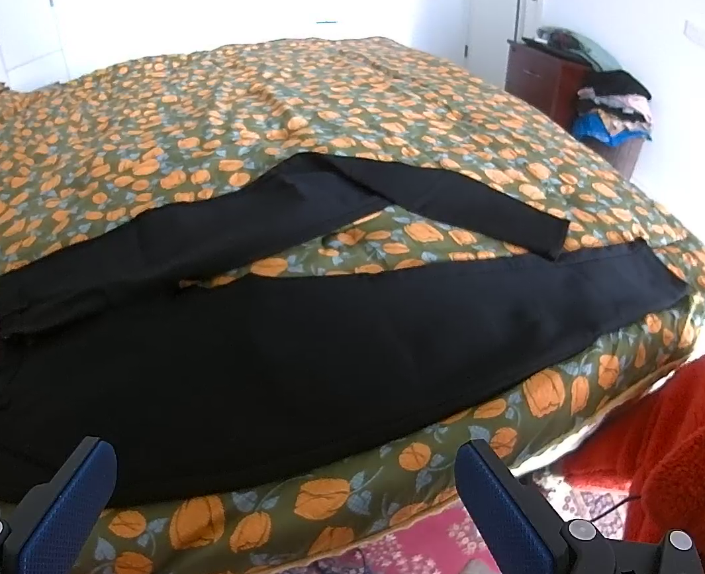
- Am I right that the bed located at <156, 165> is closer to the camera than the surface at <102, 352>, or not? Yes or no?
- no
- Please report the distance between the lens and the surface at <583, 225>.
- about 21.4in
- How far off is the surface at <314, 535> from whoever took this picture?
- about 9.6in
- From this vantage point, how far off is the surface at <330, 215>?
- about 19.9in
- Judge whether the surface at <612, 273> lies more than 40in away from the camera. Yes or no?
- no
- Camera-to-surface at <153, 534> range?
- about 9.0in
